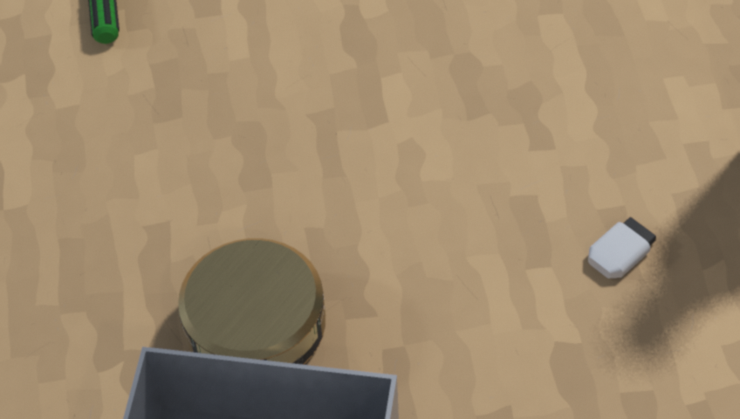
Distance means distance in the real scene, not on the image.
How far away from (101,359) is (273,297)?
11.2 centimetres

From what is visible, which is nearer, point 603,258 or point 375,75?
point 603,258

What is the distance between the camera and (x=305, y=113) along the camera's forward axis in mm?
1065

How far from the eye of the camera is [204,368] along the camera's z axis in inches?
35.07

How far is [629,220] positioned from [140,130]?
32.4cm

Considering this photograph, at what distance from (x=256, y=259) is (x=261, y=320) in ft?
0.141

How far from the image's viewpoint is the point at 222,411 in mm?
929

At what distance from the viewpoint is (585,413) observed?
92.8cm

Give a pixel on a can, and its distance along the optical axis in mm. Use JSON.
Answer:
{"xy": [253, 303], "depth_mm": 938}

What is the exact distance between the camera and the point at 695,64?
1.079m

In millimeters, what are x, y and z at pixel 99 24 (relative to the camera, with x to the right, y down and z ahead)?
(-183, -126, 1094)

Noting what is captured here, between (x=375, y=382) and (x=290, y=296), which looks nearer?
(x=375, y=382)

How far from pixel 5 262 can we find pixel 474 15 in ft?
1.175

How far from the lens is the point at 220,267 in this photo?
95.4 centimetres

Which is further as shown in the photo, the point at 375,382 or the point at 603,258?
the point at 603,258

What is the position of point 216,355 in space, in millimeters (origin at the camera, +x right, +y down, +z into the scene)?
(-84, 80, 881)

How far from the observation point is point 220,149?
3.445 feet

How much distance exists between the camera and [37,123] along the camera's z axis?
1.068 m
